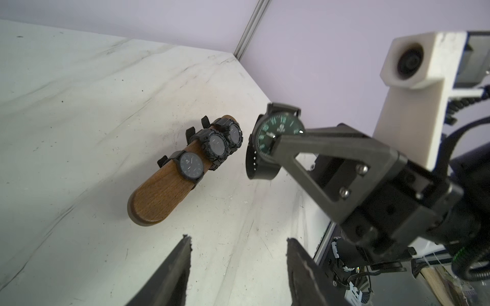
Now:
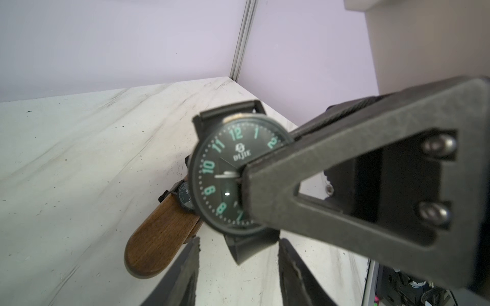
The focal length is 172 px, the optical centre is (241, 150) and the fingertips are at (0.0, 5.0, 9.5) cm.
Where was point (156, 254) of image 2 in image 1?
[156, 208]
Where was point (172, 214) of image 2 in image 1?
[172, 178]
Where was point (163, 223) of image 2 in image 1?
[164, 184]
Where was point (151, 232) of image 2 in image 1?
[153, 190]
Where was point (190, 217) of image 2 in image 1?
[186, 183]
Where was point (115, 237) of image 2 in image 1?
[110, 186]
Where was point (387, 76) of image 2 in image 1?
[383, 127]
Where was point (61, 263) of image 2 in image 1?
[58, 200]
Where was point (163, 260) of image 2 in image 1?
[161, 214]
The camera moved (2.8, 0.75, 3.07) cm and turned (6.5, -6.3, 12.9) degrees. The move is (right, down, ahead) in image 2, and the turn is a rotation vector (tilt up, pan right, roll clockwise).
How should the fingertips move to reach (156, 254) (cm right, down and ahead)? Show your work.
Match in image 1: (156, 208)
Lens distortion: small
Corrected for the turn = (156, 208) rotated by (-6.5, 6.3, -12.9) degrees = (192, 243)
Parallax in x = 192 - 156 = 36 px
Pixels from centre = 192 - 241 = -49 px
Depth = (focal length * move right - pixels from centre * move ahead) / parallax = (172 * 2.8 - (-49) * 3.07) / 36 = (481.6 - (-150.43)) / 36 = 632.03 / 36 = 17.6 cm
Right of the camera ≈ -8.6 cm
Down from the camera ≈ 9.9 cm
Offset = (right, down, depth) - fingertips = (-8.6, 9.9, 17.6) - (0.0, 5.0, 9.5) = (-8.6, 4.9, 8.1) cm
Would the fingertips close on that exact spot? no
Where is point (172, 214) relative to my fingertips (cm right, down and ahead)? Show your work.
Match in image 1: (172, 178)
Lens distortion: small
Corrected for the turn = (172, 178) rotated by (-6.5, 6.3, -12.9) degrees = (201, 210)
Parallax in x = 201 - 172 = 29 px
Pixels from centre = 201 - 241 = -40 px
Depth = (focal length * move right - pixels from centre * move ahead) / parallax = (172 * 2.8 - (-40) * 3.07) / 29 = (481.6 - (-122.8)) / 29 = 604.4 / 29 = 20.8 cm
Right of the camera ≈ -8.3 cm
Down from the camera ≈ 7.2 cm
Offset = (right, down, depth) - fingertips = (-8.3, 7.2, 20.8) - (0.0, 5.0, 9.5) = (-8.3, 2.2, 11.3) cm
Would the fingertips close on that exact spot? no
